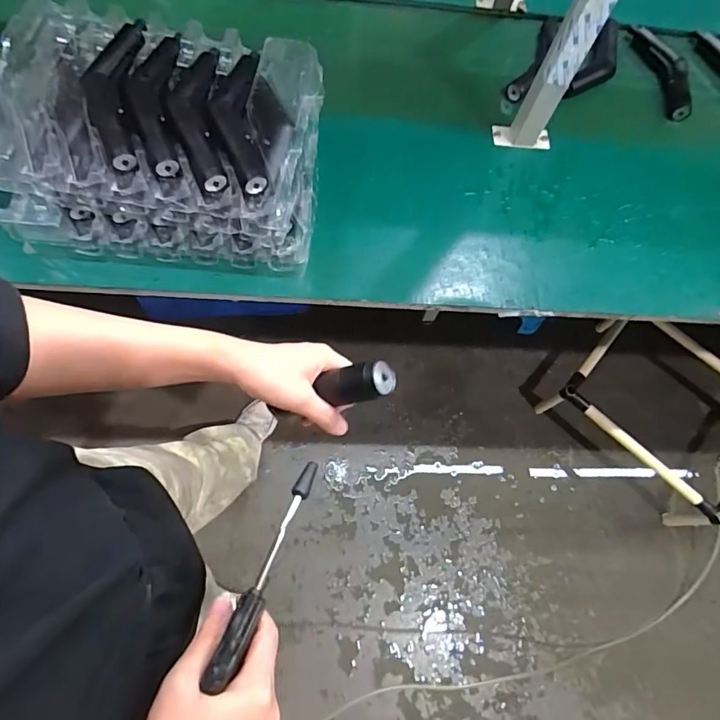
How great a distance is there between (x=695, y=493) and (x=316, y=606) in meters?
0.963

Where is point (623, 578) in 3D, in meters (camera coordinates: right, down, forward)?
(0.678, 0.563, 1.229)

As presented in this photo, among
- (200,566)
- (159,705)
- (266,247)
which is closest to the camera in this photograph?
(159,705)

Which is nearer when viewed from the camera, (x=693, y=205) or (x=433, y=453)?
(x=693, y=205)

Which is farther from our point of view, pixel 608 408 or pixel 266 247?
pixel 608 408

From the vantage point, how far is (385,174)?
0.770m

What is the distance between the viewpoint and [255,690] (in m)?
0.316

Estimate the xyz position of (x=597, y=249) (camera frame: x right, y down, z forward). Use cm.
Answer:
(37.7, -17.5, 75.8)

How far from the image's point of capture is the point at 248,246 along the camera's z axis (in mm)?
631

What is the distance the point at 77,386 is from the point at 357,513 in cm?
100.6

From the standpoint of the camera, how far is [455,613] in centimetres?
119.1

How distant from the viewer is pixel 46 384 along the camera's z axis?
0.347m

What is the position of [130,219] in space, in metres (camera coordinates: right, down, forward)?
(-0.303, -0.186, 0.629)

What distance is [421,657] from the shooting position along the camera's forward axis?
1.138 m

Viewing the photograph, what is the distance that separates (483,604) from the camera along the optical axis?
1195 millimetres

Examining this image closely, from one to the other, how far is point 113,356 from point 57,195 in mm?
359

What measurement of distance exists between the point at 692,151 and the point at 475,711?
1.256m

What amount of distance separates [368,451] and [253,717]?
1.011m

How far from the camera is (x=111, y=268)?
0.675 meters

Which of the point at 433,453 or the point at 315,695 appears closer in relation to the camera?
the point at 315,695

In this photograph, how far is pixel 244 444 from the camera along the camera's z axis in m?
1.146

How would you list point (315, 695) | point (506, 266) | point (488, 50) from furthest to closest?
1. point (315, 695)
2. point (488, 50)
3. point (506, 266)

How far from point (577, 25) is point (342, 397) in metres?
0.582
